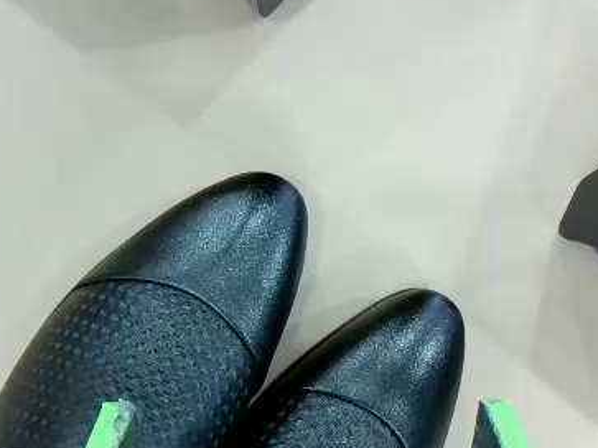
point 569,186 depth from viewpoint: 302 millimetres
point 53,361 depth: 198 millimetres
point 404,272 depth from viewpoint: 276 millimetres
range to point 58,145: 258 millimetres
point 387,410 depth estimate: 218 millimetres
